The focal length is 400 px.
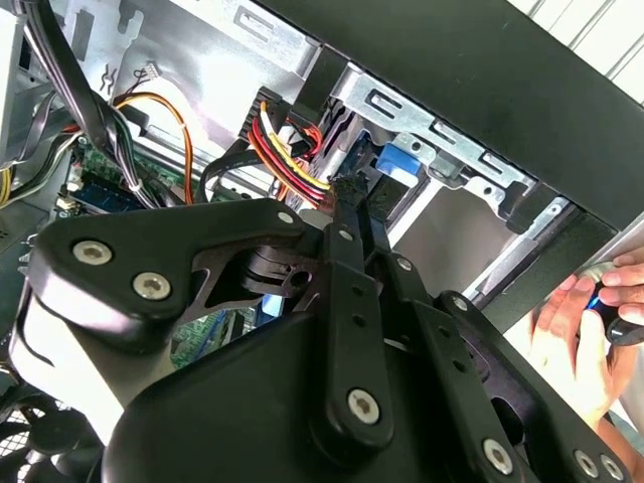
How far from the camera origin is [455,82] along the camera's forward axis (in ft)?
0.41

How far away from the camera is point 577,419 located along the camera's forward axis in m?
0.09

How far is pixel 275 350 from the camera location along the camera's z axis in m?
0.07

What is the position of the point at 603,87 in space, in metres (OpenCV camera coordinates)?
(0.089, -0.048, 0.124)

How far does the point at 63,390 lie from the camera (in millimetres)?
70

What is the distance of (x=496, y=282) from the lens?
16.9 centimetres

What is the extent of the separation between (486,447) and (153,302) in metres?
0.06

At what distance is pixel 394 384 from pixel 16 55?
0.16 m

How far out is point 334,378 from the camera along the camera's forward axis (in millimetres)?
66

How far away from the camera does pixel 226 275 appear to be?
0.11m

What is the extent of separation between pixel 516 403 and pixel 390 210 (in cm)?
9.3

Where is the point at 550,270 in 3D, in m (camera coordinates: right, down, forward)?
(0.093, 0.012, 0.159)

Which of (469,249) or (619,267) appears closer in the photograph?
(469,249)

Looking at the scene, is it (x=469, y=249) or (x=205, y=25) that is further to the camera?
(x=205, y=25)

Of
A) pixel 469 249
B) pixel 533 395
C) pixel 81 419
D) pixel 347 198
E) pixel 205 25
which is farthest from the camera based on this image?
pixel 81 419

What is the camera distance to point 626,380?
38.4cm

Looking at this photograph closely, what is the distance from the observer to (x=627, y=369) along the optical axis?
0.38 metres

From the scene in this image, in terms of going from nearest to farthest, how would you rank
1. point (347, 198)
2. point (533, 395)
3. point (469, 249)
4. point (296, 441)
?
1. point (296, 441)
2. point (533, 395)
3. point (347, 198)
4. point (469, 249)

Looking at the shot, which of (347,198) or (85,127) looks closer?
(347,198)

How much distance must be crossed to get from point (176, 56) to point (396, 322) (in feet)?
0.85

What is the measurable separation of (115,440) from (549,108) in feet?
0.47

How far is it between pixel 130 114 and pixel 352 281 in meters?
0.27

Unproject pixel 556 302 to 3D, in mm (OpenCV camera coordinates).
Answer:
(220, 58, 368)
